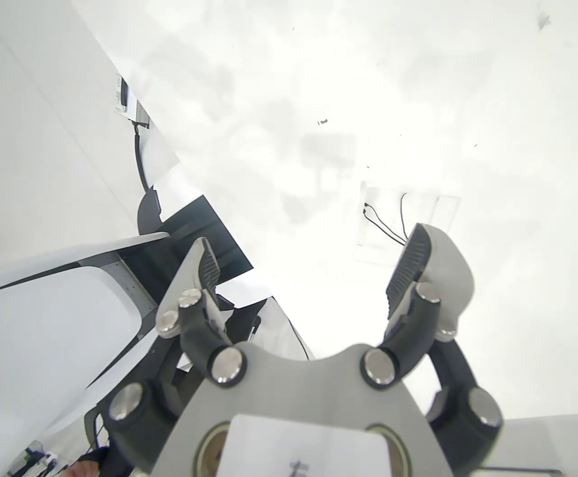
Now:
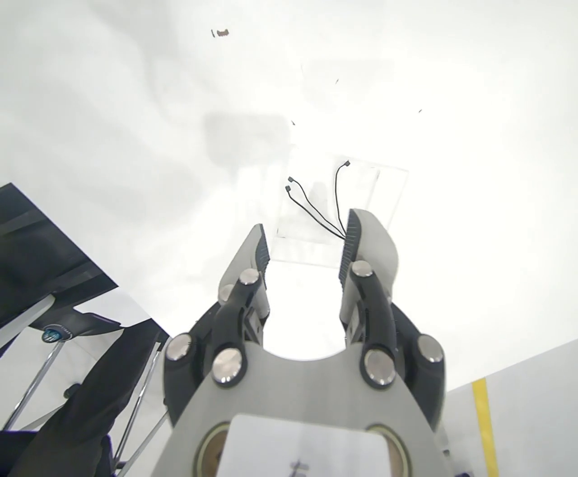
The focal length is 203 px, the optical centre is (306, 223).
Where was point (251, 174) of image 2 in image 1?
[339, 202]
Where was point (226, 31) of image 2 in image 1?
[326, 120]
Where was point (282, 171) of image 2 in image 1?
[359, 199]
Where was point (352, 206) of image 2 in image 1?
[419, 221]
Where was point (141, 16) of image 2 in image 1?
[281, 122]
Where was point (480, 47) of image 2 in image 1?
[532, 89]
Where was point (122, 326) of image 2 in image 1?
[235, 306]
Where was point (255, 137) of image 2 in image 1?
[342, 178]
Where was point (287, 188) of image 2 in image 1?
[363, 210]
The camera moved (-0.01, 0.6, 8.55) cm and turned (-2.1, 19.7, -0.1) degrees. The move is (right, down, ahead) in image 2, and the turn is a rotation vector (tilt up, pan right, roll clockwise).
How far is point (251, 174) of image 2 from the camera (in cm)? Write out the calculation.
Same point in image 1: (339, 202)
Lens distortion: small
With the camera's turn undone = (339, 202) rotated by (2.1, -19.7, 0.1) degrees = (269, 194)
Shift in y = 194 - 174 = 20 px
Pixels from centre = 194 - 223 = -29 px
Depth = (focal length * move down - pixels from centre * move ahead) / shift = (203 * 0.6 - (-29) * 8.55) / 20 = (121.8 - (-247.95)) / 20 = 369.75 / 20 = 18.5 cm
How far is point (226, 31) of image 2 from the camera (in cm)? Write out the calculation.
Same point in image 1: (326, 120)
Lens distortion: small
With the camera's turn undone = (326, 120) rotated by (2.1, -19.7, 0.1) degrees = (255, 108)
Shift in y = 108 - 31 = 77 px
Pixels from centre = 108 - 223 = -115 px
Depth = (focal length * move down - pixels from centre * move ahead) / shift = (203 * 0.6 - (-115) * 8.55) / 77 = (121.8 - (-983.25)) / 77 = 1105.05 / 77 = 14.4 cm
